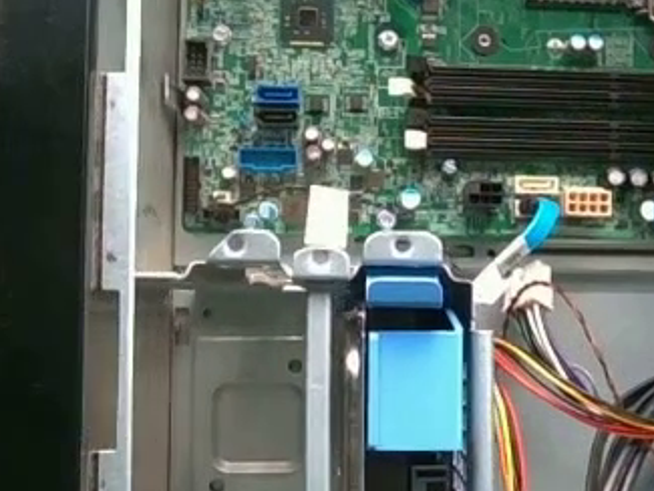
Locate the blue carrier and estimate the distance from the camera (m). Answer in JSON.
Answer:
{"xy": [415, 381], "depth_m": 0.175}

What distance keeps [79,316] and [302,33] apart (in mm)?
200

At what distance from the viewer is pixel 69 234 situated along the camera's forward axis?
0.16 m

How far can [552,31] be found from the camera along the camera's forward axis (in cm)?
32.8

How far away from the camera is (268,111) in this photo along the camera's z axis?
32.3cm

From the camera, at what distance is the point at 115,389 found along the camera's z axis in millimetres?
166

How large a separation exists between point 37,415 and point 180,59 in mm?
198

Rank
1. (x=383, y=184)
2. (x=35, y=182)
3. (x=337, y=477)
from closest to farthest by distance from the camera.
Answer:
(x=35, y=182), (x=337, y=477), (x=383, y=184)

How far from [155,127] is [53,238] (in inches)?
5.63

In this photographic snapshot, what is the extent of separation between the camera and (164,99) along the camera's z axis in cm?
31.2

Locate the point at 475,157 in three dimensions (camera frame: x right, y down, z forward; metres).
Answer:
(0.061, -0.036, 0.322)

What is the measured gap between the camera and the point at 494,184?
0.31 m

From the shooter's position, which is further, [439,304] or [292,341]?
[292,341]

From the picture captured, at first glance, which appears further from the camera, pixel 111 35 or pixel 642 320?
pixel 642 320

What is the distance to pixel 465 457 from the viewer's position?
182mm

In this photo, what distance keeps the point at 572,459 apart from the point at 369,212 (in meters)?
0.14

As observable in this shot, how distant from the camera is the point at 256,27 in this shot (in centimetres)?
33.0

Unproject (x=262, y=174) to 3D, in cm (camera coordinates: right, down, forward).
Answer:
(-2.5, -2.9, 32.4)
